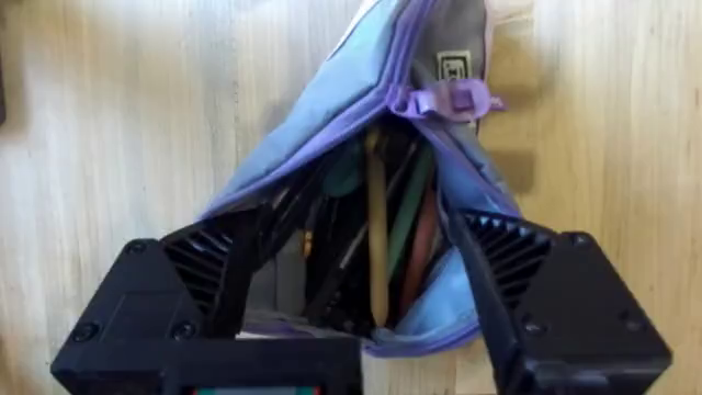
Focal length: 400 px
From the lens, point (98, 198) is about 26.3 centimeters away.
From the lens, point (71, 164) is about 26.2 centimeters away.
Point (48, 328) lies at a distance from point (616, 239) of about 38.0 centimeters.
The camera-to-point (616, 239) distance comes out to 25.6 centimeters.
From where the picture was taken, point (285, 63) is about 25.3 centimeters away.
